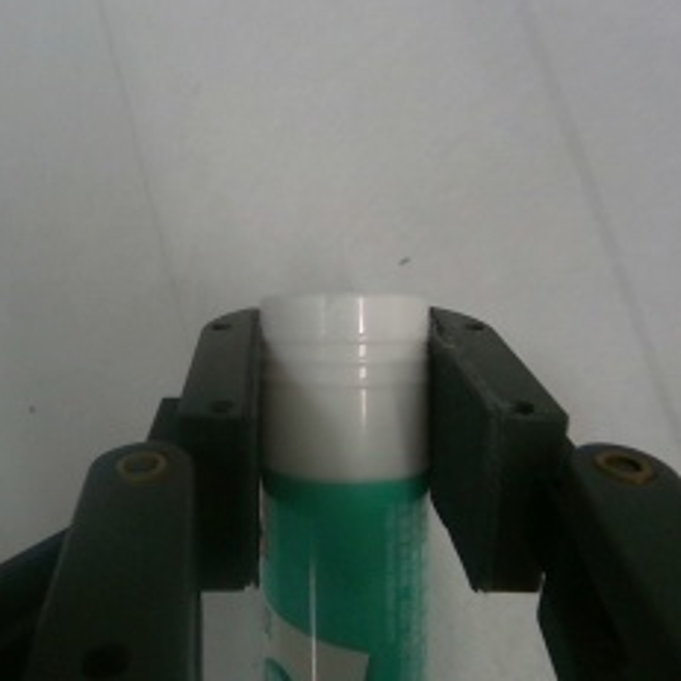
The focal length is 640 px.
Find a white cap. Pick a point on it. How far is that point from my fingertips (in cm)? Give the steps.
Where the fingertips would meet: at (335, 376), depth: about 11.2 cm
White cap: at (346, 340), depth: about 8.7 cm
Ahead = object depth - fingertip depth = 8.7 - 11.2 = -2.5 cm
Right of the fingertips: about 0.0 cm
Down from the fingertips: about -0.7 cm
Distance = sqrt(ahead^2 + right^2 + down^2) = sqrt((-2.5)^2 + 0.0^2 + (-0.7)^2) = 2.6 cm
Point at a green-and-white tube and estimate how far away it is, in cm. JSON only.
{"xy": [346, 561], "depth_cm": 8.1}
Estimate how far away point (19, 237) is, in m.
0.14
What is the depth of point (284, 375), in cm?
8.9
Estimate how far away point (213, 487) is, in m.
0.07
